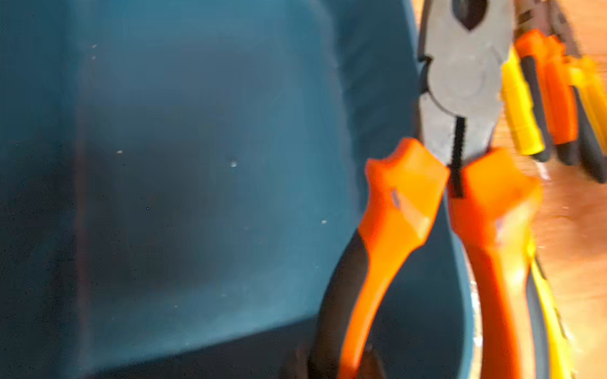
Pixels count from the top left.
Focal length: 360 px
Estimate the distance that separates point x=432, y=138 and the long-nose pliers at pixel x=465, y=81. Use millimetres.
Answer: 14 millimetres
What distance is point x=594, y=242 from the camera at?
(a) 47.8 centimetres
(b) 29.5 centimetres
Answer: (b) 29.5 centimetres
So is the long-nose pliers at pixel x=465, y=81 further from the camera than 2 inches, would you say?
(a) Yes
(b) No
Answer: (a) Yes
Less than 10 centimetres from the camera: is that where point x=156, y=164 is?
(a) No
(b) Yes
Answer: (a) No
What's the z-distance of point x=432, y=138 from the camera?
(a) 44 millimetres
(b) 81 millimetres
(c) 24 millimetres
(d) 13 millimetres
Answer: (b) 81 millimetres
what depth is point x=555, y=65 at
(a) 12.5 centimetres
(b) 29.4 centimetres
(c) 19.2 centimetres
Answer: (b) 29.4 centimetres
